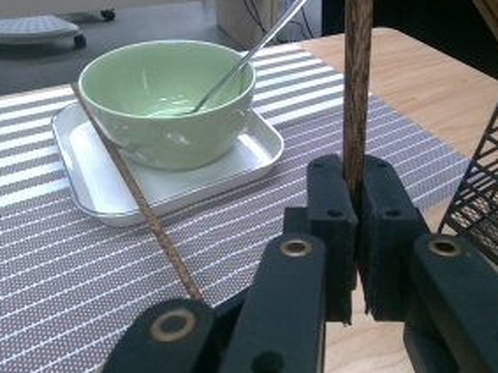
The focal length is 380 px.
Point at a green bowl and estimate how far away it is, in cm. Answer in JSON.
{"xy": [143, 83], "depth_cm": 31.1}
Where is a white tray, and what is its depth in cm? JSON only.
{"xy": [175, 189], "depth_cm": 27.6}
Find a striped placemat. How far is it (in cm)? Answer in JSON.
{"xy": [48, 278], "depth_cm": 21.6}
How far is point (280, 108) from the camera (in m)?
0.38
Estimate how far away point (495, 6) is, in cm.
15.8
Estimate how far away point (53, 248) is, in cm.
23.1
